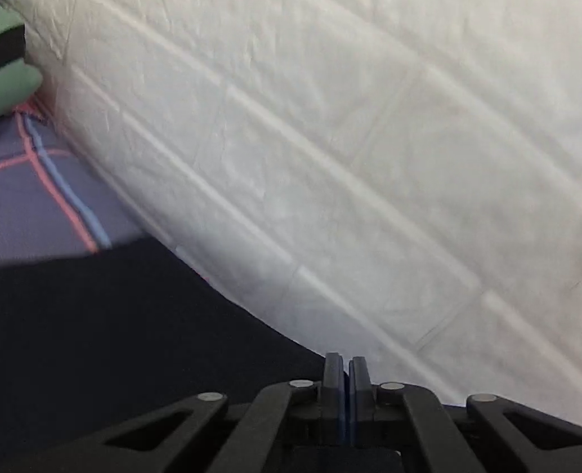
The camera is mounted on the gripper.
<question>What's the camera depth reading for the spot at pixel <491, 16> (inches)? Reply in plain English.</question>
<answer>Approximately 5.9 inches.</answer>
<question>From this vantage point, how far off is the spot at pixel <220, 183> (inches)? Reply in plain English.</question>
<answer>The camera is 10.6 inches from the spot at pixel <220, 183>.</answer>
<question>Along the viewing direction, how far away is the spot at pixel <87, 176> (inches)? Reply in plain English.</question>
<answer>About 11.8 inches from the camera.</answer>
